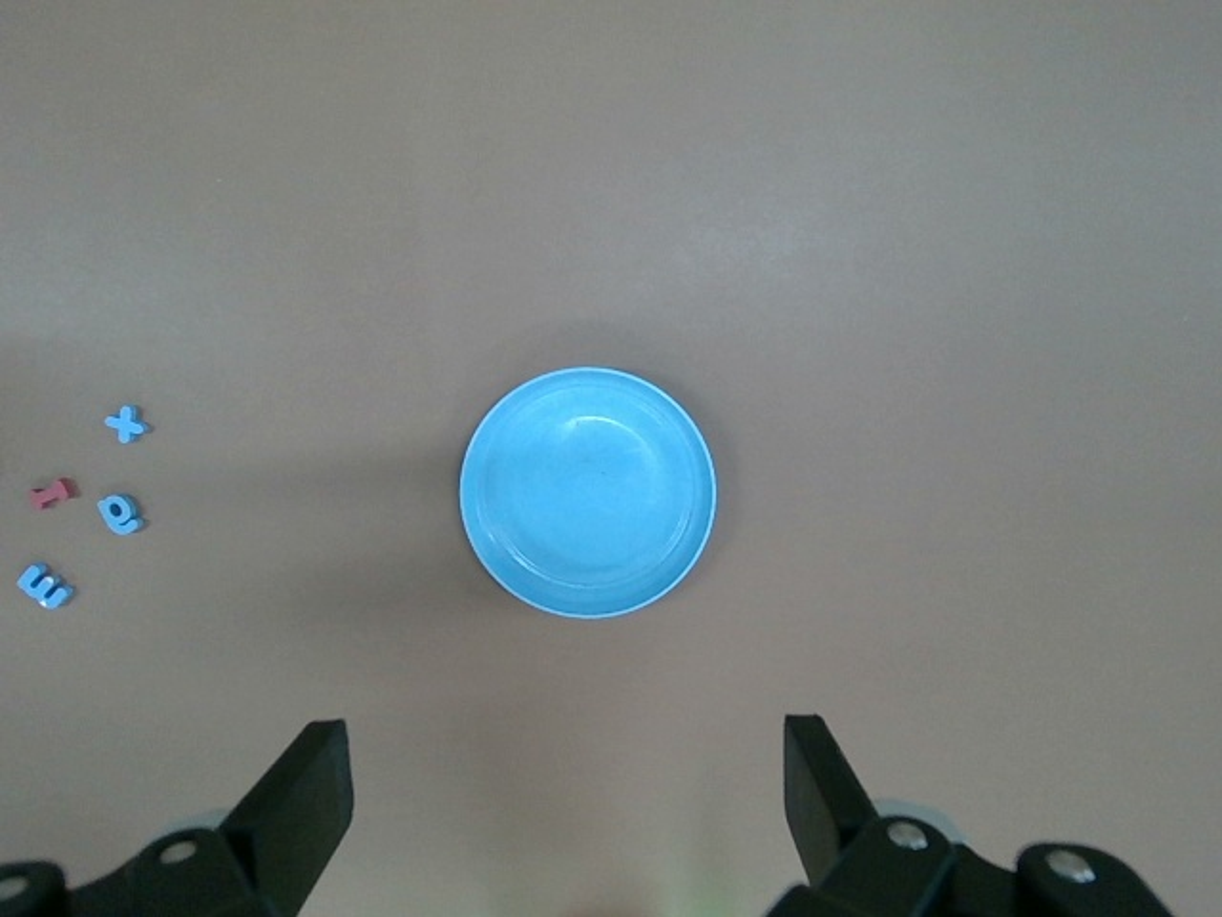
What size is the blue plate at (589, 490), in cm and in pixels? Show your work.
True size ≈ 19.9 cm
Edges: (459, 492), (716, 492)
Apparent size = 716 − 459 = 257 px
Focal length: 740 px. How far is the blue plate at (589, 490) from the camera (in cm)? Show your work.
Distance from the camera = focal length × true size / apparent size = 740 × 19.9 / 257 = 57.3 cm
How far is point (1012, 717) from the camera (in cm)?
62.4
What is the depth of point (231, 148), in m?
0.55
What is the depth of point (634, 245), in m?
0.56
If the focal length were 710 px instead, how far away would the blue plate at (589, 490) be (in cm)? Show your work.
Distance from the camera = focal length × true size / apparent size = 710 × 19.9 / 257 = 55.0 cm
